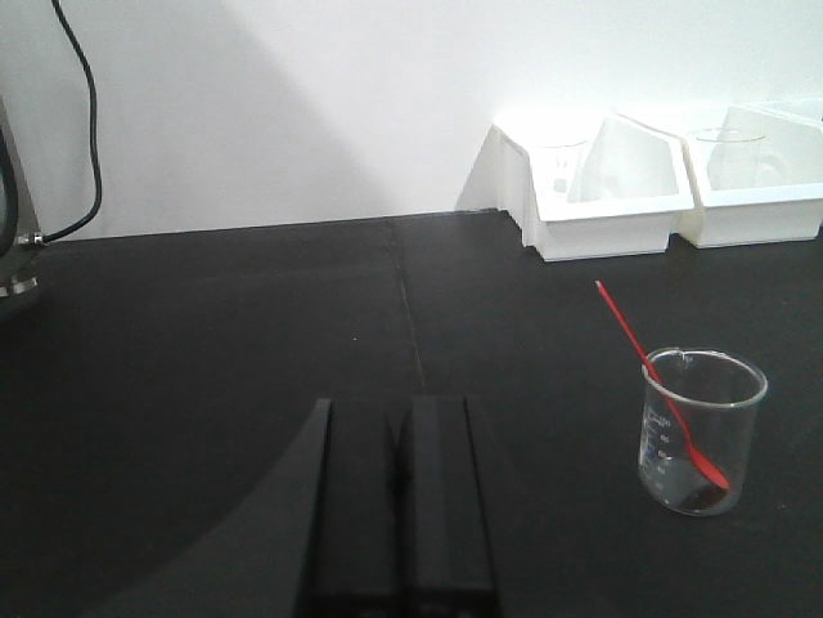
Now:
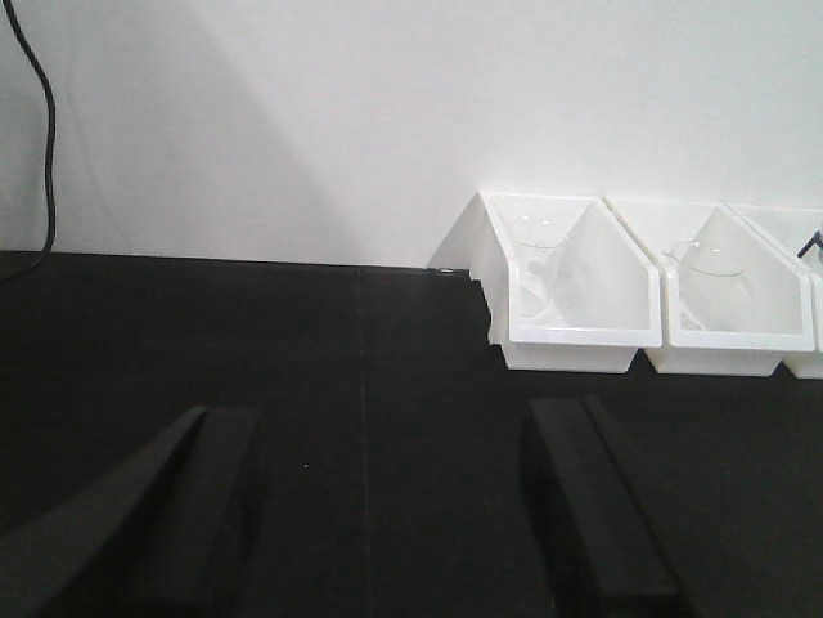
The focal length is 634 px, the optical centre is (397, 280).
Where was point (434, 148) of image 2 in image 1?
[444, 84]
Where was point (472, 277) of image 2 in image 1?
[500, 208]
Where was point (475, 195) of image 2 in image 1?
[490, 128]
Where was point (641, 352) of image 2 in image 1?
[676, 234]
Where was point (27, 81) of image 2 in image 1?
[68, 68]
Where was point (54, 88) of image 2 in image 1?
[93, 68]
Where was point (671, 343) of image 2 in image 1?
[704, 204]
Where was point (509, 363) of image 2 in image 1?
[546, 256]
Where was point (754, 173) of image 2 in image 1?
[760, 69]
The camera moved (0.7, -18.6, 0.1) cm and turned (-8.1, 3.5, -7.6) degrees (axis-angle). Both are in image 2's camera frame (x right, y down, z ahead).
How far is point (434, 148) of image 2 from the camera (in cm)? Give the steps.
Match in image 1: (444, 84)
Lens distortion: small
Without the rotation = (444, 84) rotated by (8.1, -3.5, 7.6) degrees = (440, -12)
Disparity in y = -12 − 148 = -160 px
Pixels from centre = -12 − 280 = -292 px
Depth = (focal length × move down − pixels from centre × move ahead) / disparity = (634 × (-18.6) − (-292) × 0.1) / (-160) = (-11792.4 − (-29.2)) / (-160) = -11763.2 / (-160) = 73.5 cm
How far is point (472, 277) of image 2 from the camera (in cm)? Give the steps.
Match in image 1: (500, 208)
Lens distortion: small
Without the rotation = (500, 208) rotated by (8.1, -3.5, 7.6) degrees = (477, 128)
Disparity in y = 128 − 277 = -149 px
Pixels from centre = 128 − 280 = -152 px
Depth = (focal length × move down − pixels from centre × move ahead) / disparity = (634 × (-18.6) − (-152) × 0.1) / (-149) = (-11792.4 − (-15.2)) / (-149) = -11777.2 / (-149) = 79.0 cm
